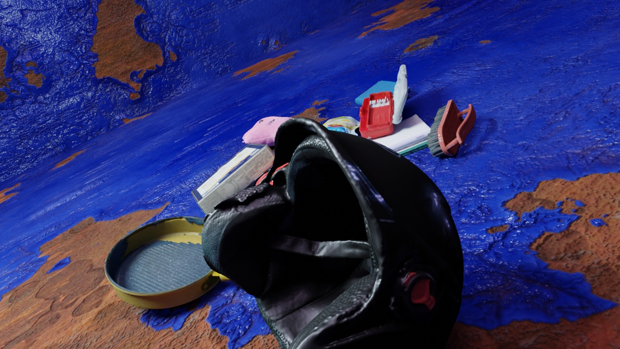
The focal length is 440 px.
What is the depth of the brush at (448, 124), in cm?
81.7
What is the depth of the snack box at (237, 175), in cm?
95.3
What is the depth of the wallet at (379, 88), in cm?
118.1
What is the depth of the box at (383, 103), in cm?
101.1
